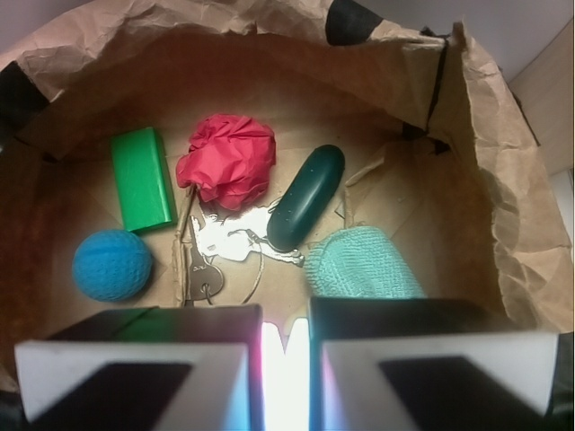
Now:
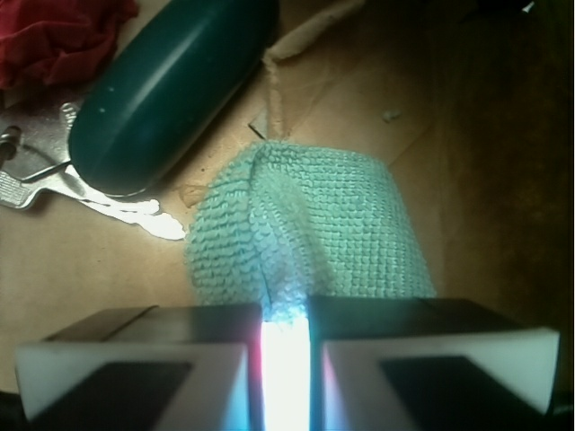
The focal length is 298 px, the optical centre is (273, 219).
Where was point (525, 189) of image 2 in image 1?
[469, 228]
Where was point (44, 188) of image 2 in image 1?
[251, 250]
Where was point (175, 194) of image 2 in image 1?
[306, 246]
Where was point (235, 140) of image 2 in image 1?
[329, 219]
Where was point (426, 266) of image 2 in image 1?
[427, 269]
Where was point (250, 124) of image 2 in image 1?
[335, 211]
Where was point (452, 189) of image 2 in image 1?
[435, 231]
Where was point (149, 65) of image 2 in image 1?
[302, 200]
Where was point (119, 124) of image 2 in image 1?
[294, 224]
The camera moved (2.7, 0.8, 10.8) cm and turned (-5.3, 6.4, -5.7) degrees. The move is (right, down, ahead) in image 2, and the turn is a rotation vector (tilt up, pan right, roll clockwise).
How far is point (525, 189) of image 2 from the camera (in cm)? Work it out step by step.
In image 1: (469, 228)
Lens distortion: too large to triangulate
Depth by eye ≈ 7.9 cm
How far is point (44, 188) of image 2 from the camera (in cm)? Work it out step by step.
In image 1: (251, 250)
Lens distortion: too large to triangulate
Depth by eye ≈ 7.8 cm
